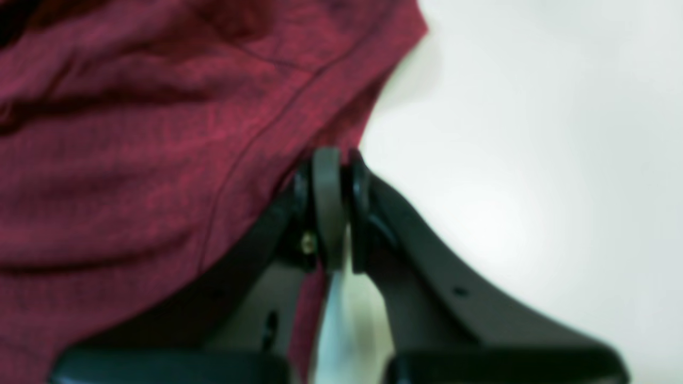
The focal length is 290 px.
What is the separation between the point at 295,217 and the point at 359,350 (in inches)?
2.58

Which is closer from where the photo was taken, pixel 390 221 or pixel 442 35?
pixel 390 221

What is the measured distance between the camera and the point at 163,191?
0.109 m

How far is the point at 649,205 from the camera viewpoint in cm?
13.3

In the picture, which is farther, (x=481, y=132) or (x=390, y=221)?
(x=481, y=132)

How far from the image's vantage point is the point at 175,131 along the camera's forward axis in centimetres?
11.3

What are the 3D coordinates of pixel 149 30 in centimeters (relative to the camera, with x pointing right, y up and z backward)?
(-7.7, 6.4, -11.5)

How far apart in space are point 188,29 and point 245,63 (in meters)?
0.026

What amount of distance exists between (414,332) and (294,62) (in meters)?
0.110

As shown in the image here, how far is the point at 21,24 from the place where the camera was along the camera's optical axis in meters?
0.112

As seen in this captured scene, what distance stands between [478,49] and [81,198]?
0.557 feet

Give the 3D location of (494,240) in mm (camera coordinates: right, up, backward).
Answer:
(65, -20, -124)

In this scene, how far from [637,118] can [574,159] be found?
0.040 metres

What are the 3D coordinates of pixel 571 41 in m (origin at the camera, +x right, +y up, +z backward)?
(0.106, 0.069, -0.133)

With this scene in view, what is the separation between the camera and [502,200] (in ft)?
0.411

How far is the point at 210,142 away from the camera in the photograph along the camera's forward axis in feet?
0.374

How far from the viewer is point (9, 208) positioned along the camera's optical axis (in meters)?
0.104

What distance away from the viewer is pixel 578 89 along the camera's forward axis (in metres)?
0.132

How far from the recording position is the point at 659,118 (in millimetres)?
136

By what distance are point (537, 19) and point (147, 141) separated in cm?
17.5

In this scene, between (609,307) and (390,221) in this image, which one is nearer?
(390,221)
